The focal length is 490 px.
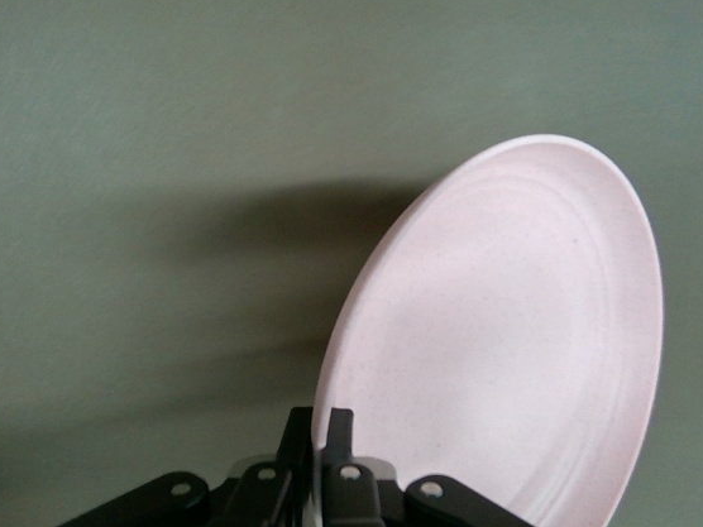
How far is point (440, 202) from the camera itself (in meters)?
0.167

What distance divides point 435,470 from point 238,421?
9.6 centimetres

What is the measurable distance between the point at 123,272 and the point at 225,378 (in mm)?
66

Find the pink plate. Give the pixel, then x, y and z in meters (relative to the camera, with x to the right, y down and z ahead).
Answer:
(510, 343), at (0.065, 0.033, 0.200)

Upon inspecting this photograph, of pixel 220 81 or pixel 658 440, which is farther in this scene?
pixel 658 440

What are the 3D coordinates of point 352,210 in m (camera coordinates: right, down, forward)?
(0.000, -0.025, 0.231)

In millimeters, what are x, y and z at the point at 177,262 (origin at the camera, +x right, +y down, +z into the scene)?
(-75, -1, 211)

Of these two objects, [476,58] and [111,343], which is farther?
[476,58]

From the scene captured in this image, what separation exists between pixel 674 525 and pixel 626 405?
19.9cm

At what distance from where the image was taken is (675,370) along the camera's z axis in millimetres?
315

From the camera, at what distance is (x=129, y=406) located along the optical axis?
8.45 inches

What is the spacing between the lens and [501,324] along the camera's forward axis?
19.6 cm

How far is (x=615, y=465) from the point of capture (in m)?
0.220

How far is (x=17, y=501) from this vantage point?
0.680ft

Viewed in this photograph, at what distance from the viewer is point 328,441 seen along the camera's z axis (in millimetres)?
136

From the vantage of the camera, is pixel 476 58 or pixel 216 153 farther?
pixel 476 58

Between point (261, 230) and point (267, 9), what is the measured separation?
0.304 feet

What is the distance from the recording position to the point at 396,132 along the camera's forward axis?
0.230 m
